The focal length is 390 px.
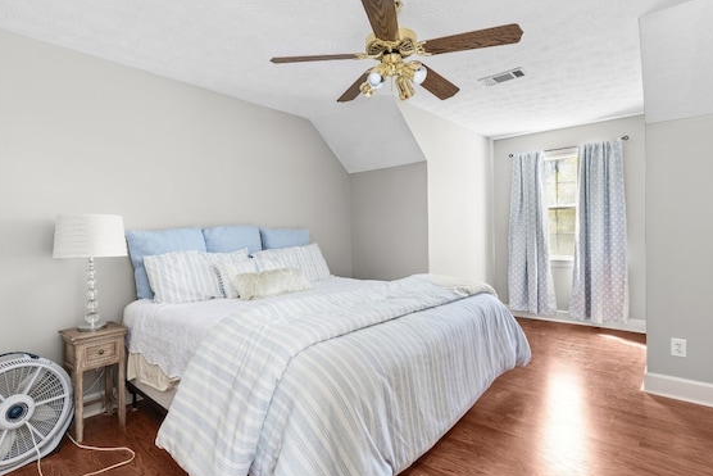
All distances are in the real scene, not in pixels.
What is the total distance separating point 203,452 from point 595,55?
3.34 m

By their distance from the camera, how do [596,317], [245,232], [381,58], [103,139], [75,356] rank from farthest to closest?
[596,317]
[245,232]
[103,139]
[75,356]
[381,58]

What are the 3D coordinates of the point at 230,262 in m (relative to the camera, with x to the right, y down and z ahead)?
(-0.95, 0.18, 2.89)

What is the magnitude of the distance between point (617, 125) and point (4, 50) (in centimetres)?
541

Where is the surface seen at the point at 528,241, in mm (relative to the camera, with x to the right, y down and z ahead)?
(2145, 44, 4840)

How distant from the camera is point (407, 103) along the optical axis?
3657 mm

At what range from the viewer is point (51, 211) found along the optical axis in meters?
2.44

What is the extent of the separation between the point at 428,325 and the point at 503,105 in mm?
2685

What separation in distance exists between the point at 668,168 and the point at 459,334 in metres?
1.91

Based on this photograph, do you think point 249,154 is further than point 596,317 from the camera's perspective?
No

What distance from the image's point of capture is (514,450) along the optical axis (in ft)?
6.77

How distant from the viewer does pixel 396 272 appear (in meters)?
4.26

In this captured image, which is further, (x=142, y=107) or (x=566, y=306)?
(x=566, y=306)

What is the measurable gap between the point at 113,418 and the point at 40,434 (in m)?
0.49

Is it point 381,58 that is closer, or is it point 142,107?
point 381,58

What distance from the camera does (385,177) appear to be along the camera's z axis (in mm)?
4325

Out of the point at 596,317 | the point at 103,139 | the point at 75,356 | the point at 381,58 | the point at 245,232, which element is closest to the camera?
the point at 381,58

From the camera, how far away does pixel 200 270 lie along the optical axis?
108 inches

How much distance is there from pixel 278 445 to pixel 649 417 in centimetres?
232

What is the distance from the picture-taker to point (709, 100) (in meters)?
2.46

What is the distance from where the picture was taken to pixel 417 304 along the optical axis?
222 cm

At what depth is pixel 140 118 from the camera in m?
2.84

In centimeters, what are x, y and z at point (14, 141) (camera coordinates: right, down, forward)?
(-208, -59, 230)
